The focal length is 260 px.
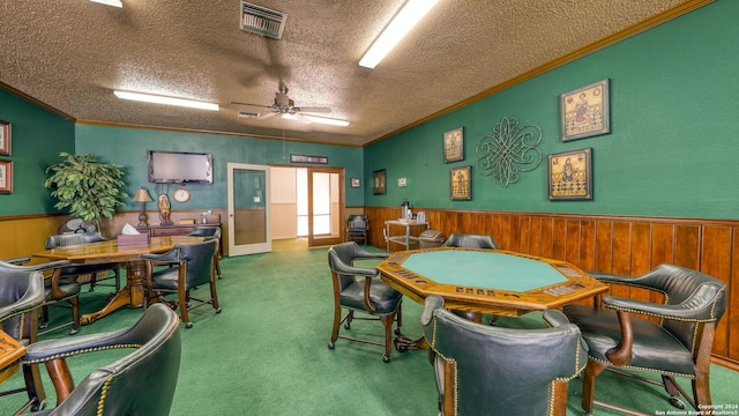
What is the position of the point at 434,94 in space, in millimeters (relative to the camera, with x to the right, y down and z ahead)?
(972, -1695, 3883)

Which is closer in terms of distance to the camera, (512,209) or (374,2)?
(374,2)

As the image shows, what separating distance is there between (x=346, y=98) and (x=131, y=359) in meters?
3.96

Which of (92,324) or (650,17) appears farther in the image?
(92,324)

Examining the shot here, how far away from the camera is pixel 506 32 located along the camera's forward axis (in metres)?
2.44

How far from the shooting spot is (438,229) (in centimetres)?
477

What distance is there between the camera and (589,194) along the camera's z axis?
2.73 metres

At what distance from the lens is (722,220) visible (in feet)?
6.50

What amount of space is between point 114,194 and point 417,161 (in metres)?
5.76

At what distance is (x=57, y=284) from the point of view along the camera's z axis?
2.35m

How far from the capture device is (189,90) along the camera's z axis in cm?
367

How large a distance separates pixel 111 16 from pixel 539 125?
14.4ft

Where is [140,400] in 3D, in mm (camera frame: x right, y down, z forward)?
(-628, 527, 714)

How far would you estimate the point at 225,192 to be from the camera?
6.20 m

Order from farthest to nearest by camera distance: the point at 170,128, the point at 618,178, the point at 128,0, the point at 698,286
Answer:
the point at 170,128, the point at 618,178, the point at 128,0, the point at 698,286

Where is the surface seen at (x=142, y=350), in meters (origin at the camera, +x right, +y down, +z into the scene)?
(-0.62, 0.39, 0.71)

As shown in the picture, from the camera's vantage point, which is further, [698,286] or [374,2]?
[374,2]

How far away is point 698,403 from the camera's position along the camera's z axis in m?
1.37

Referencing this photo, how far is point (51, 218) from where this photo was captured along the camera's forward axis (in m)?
4.34

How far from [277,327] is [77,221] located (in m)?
4.51

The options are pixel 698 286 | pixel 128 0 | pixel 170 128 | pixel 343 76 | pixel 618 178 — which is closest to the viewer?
pixel 698 286

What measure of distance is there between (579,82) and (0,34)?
18.4 ft

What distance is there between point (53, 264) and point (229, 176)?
3925 millimetres
